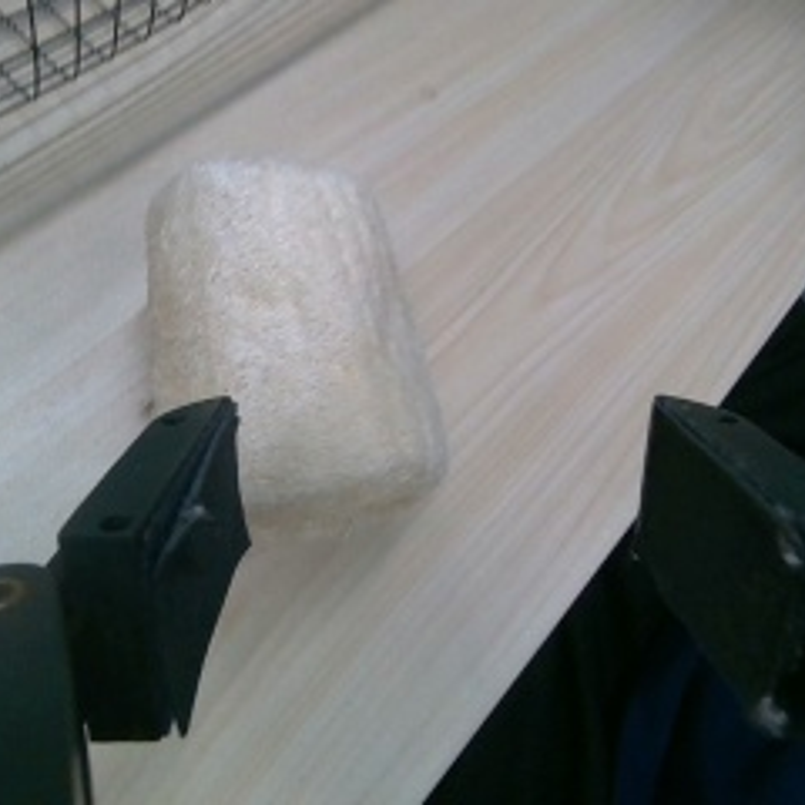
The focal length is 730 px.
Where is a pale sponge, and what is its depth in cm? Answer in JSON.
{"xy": [280, 323], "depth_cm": 14.7}
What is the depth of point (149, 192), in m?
0.208
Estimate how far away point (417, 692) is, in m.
0.197
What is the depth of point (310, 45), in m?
0.241
